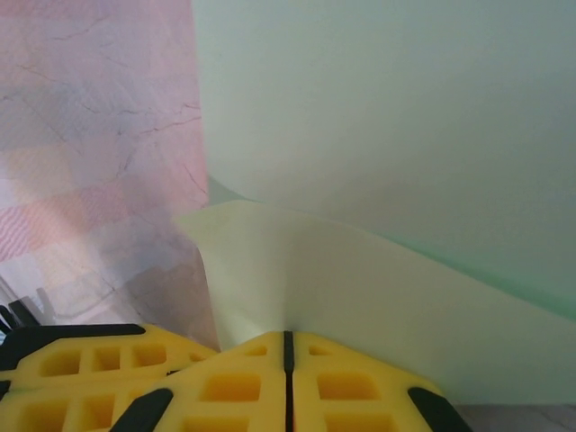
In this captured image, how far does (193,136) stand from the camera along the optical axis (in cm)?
9.3

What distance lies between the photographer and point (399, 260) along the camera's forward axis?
66mm

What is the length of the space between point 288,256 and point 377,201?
2.7cm

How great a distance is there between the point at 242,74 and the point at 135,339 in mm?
90

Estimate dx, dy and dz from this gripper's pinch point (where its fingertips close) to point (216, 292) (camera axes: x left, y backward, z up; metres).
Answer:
(0.022, -0.015, 0.012)

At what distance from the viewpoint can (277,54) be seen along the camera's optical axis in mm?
68

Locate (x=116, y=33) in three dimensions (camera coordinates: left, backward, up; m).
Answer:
(0.047, -0.099, 0.052)

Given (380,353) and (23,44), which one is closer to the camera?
(380,353)

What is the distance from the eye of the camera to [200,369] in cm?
7.0

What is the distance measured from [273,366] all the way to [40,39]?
14.6 centimetres

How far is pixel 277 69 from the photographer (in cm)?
6.9

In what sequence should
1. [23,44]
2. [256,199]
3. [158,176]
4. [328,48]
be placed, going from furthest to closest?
[23,44]
[158,176]
[256,199]
[328,48]

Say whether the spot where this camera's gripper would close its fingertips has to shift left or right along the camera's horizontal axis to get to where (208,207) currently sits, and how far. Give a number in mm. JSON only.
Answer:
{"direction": "left", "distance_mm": 22}

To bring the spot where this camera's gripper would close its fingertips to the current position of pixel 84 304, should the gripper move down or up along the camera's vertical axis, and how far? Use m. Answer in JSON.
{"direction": "down", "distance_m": 0.020}

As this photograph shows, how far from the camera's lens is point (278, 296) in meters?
0.090

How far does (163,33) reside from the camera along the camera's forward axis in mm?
87

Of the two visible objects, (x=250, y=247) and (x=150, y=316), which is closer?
(x=250, y=247)

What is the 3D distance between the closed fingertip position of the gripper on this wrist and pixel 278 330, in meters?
0.006

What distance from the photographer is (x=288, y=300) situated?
0.289ft

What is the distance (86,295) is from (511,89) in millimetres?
230

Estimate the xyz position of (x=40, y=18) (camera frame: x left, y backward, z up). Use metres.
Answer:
(0.088, -0.127, 0.072)

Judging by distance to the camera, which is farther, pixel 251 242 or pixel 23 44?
pixel 23 44

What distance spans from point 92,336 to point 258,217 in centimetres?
7.4

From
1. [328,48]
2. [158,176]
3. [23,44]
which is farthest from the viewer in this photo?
[23,44]

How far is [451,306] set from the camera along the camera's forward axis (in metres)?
0.062

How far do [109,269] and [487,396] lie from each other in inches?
6.30

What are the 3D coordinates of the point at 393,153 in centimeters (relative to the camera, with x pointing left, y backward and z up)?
(-1.9, -6.0, 1.1)
